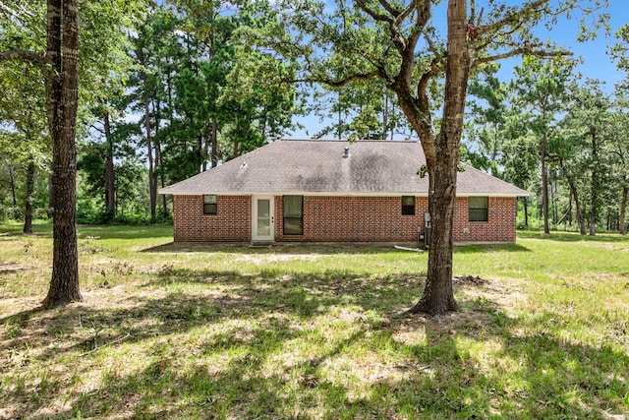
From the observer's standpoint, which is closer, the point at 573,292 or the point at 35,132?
the point at 573,292

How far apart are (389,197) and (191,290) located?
11.1 meters

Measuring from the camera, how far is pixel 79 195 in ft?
152

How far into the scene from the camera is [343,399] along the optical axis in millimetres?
3428

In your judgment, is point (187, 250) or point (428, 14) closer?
point (428, 14)

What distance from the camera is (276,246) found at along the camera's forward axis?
15.8m

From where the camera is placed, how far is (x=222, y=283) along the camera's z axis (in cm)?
837

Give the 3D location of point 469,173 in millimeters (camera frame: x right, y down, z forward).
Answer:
(7388, -1736, 18031)

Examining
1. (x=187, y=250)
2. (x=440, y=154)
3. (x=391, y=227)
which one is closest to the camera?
(x=440, y=154)

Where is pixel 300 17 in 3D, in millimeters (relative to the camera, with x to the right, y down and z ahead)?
(-363, -4908, 9625)

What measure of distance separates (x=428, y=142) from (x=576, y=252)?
11.2m

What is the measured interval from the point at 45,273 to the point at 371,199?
12008mm

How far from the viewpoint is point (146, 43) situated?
29938mm

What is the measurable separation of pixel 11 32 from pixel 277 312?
8.70 meters

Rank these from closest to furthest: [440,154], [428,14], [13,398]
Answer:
[13,398] < [440,154] < [428,14]

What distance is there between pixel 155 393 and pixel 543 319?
18.1ft

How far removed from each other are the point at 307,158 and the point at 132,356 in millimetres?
14975

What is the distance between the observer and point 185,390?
3596 millimetres

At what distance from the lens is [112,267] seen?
33.6 ft

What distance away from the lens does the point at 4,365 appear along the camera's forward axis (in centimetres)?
409

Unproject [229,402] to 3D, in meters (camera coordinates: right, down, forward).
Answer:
(-0.76, 1.72, 3.37)

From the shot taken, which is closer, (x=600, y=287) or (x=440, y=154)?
(x=440, y=154)

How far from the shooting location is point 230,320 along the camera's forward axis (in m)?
5.73
